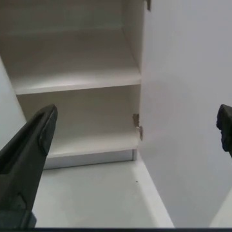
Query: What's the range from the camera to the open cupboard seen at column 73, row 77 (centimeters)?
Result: 63.4
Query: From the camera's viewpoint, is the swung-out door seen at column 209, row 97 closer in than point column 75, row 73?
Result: Yes.
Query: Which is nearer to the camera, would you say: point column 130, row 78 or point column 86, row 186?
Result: point column 130, row 78
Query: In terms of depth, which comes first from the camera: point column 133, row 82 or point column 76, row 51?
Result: point column 133, row 82
